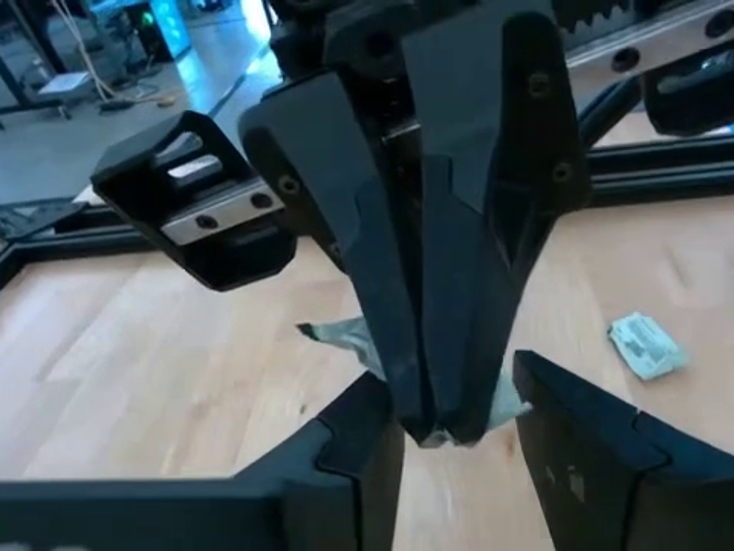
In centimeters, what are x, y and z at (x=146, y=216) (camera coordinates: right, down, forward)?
(-6.6, -1.8, 15.5)

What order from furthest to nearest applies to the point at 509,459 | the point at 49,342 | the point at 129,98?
the point at 129,98, the point at 49,342, the point at 509,459

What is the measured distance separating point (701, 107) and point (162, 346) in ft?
1.24

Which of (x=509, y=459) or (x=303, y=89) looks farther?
(x=509, y=459)

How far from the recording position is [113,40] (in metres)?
4.45

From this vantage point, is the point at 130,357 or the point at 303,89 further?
the point at 130,357

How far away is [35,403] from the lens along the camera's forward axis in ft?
1.23

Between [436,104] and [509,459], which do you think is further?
[509,459]

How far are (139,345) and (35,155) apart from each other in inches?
144.37

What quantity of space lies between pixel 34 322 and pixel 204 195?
15.37 inches

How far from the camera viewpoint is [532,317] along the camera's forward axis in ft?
1.10

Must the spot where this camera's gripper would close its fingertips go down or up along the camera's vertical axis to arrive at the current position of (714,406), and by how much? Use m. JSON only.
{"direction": "down", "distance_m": 0.052}

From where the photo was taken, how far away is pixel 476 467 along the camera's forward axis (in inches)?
10.31

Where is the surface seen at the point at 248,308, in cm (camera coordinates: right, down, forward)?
(-9.4, 2.7, 40.8)

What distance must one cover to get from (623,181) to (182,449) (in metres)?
0.40

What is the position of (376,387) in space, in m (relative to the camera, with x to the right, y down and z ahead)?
(0.002, 0.020, 0.087)

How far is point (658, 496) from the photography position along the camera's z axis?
52mm

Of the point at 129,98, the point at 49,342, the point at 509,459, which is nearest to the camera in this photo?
the point at 509,459

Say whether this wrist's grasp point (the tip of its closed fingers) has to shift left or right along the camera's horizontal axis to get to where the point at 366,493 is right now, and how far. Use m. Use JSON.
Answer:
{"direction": "left", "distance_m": 0.020}

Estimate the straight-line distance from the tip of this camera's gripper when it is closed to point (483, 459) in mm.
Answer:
181

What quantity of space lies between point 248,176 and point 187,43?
571.7 centimetres

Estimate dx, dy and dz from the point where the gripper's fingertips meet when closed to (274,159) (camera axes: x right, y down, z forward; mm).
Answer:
(-41, -47, 10)

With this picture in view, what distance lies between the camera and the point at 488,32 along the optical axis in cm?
9.4

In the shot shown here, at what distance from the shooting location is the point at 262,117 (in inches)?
4.46

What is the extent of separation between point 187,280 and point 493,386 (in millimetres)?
412

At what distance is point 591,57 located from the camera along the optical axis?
0.360ft

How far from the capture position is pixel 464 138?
3.68 inches
